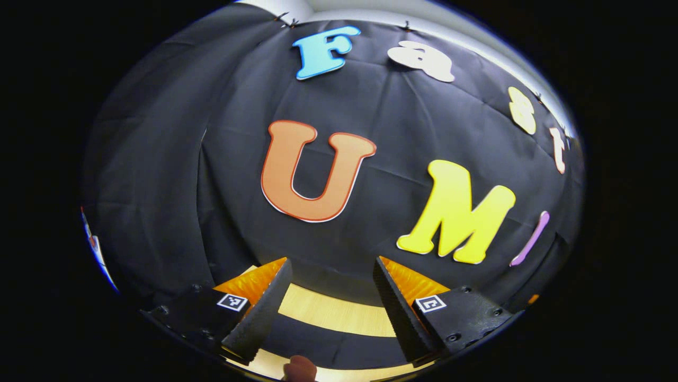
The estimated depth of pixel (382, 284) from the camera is 111 millimetres.
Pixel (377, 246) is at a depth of 419 millimetres.
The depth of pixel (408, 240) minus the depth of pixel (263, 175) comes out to -73 millimetres.
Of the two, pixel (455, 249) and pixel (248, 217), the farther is pixel (248, 217).
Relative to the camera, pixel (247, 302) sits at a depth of 64 millimetres.
